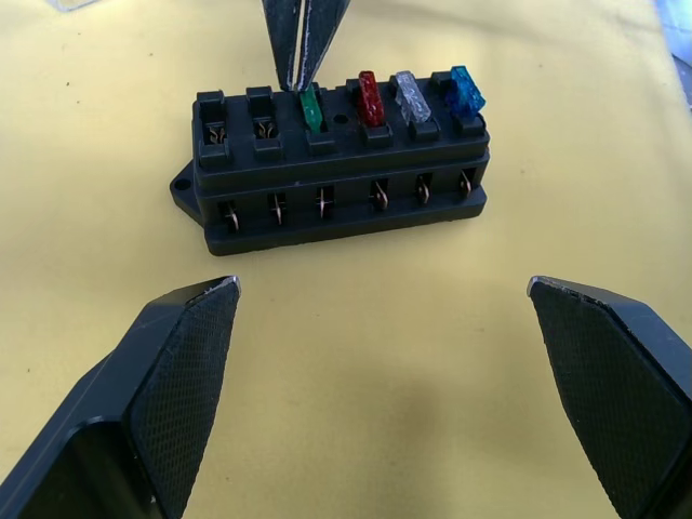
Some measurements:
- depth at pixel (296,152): 12.6 centimetres
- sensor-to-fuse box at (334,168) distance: 12.7 centimetres
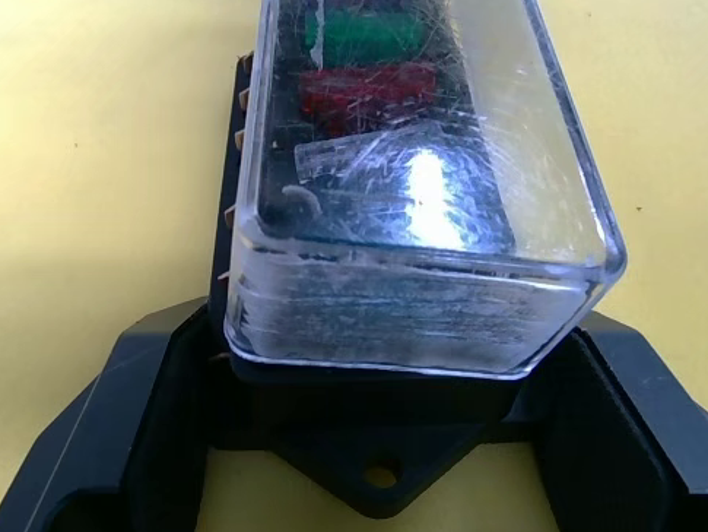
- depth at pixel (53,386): 9.1 centimetres
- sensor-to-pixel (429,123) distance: 7.5 centimetres
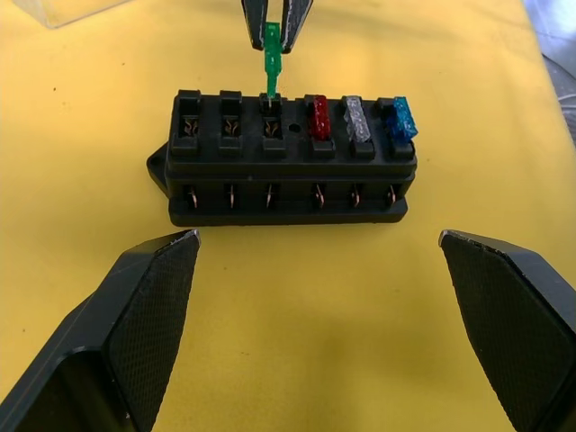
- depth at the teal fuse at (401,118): 13.4 centimetres
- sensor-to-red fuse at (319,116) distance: 13.1 centimetres
